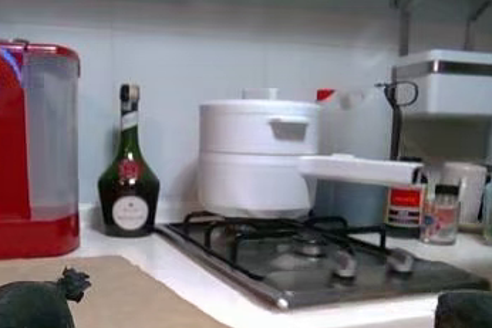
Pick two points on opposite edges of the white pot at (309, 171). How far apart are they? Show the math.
True size ~ 15.5 cm
Edge pixels: (309, 102), (309, 209)
Size in the image = 209 - 102 = 107 px
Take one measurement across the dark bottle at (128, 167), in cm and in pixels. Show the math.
True size ~ 23.2 cm
Edge pixels: (128, 84), (128, 236)
Size in the image = 236 - 84 = 152 px
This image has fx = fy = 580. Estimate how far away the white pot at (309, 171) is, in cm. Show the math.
Distance = focal length * true size / size in the image = 580 * 15.5 / 107 = 84.0 cm
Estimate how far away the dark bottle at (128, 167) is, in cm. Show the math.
Distance = focal length * true size / size in the image = 580 * 23.2 / 152 = 88.5 cm
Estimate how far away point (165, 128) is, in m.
1.01
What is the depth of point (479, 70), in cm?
106.1
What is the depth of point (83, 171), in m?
0.98
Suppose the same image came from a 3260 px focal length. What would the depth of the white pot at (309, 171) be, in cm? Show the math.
Distance = focal length * true size / size in the image = 3260 * 15.5 / 107 = 472.2 cm
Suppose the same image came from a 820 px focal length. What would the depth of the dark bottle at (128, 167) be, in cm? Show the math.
Distance = focal length * true size / size in the image = 820 * 23.2 / 152 = 125.2 cm
